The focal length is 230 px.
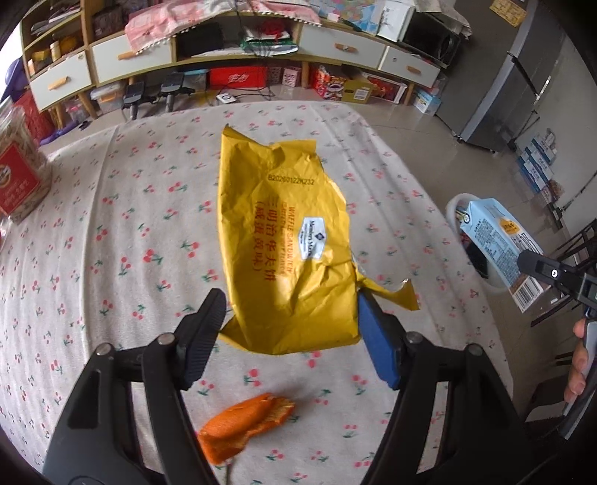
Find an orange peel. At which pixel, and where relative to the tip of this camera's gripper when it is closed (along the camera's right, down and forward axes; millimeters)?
[243, 425], offset (-29, 86, -25)

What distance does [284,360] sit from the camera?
0.147 metres

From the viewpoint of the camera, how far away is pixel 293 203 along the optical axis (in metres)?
0.113

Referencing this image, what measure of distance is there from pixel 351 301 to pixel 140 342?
15.3cm

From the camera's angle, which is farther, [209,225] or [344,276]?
[209,225]

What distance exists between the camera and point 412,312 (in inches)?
7.13

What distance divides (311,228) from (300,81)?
1.203 metres

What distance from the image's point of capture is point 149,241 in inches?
6.88

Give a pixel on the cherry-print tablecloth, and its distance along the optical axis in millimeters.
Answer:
[112,224], 173 millimeters

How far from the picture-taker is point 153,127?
0.809 ft

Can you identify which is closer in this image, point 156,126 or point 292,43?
point 156,126

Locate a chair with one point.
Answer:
[571, 254]

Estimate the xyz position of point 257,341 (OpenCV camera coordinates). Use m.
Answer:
(-0.014, 0.048, 0.094)

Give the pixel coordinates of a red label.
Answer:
(19, 175)

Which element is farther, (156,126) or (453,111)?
(453,111)

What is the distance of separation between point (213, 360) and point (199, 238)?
0.327 feet

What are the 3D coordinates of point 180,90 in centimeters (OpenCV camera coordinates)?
(-45.4, -60.8, 74.7)

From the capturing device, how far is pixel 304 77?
976mm

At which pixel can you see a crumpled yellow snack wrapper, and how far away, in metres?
[287,239], 0.110 metres

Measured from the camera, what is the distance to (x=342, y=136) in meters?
0.288

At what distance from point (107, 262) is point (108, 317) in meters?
0.049

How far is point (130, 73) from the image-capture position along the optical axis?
2.022ft
